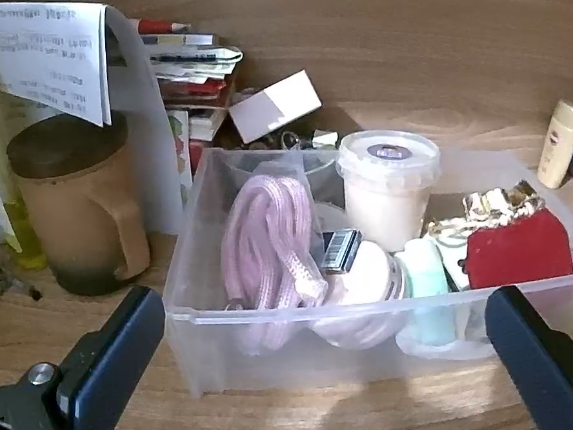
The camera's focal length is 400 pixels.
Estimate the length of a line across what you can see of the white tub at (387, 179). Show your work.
Real size: about 5.9 cm
Edge pixels: (338, 172), (428, 200)
Size in the image = sqrt((428 - 338)^2 + (200 - 172)^2) = 94 px
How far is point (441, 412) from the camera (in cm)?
19.2
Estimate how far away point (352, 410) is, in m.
0.20
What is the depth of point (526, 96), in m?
0.41
